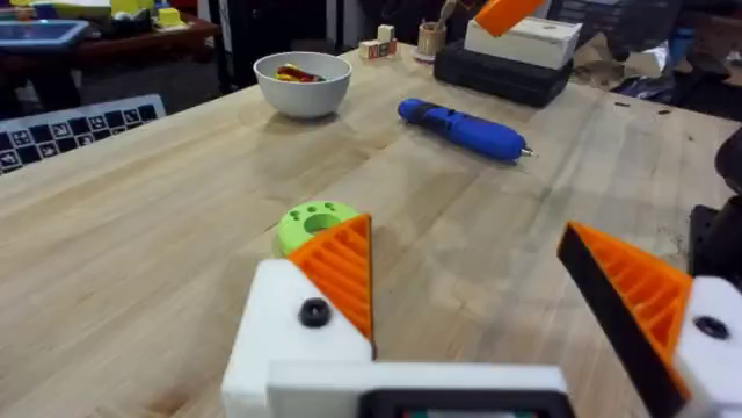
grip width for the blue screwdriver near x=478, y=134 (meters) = 0.045
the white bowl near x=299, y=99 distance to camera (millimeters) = 614
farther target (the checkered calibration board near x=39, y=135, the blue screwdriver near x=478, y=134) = checkered calibration board
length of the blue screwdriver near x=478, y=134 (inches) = 8.5
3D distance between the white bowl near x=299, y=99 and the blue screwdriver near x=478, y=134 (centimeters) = 26.0
